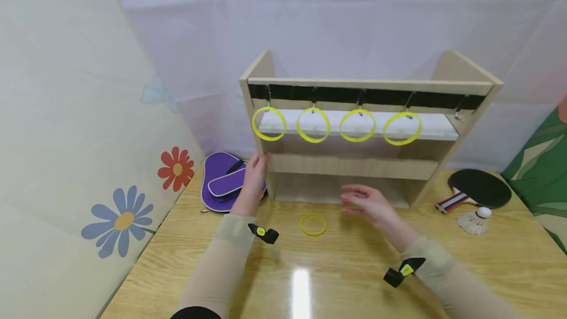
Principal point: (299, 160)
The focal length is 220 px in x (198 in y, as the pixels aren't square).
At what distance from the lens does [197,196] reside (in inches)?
25.73

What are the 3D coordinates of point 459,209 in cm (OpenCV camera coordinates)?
(43.6, 14.9, 58.9)

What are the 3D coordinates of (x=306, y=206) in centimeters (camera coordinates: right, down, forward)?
(1.9, 14.7, 62.1)

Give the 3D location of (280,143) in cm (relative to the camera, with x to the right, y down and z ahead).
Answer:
(-6.6, -6.2, 73.1)

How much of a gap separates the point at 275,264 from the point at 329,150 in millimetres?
403

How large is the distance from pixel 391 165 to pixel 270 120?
0.291 m

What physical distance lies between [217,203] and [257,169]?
0.228 metres

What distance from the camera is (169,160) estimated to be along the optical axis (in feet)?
2.003

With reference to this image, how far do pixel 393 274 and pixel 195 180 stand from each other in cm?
61.2

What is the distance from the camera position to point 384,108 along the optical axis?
385 mm

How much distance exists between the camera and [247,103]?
39.3 cm

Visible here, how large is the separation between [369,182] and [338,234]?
0.208m

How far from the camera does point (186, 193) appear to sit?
2.172 feet

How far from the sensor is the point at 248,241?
0.409 metres

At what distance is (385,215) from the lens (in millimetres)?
418

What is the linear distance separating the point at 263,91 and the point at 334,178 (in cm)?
39.0

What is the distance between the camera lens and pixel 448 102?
14.09 inches

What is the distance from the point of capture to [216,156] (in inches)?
30.31
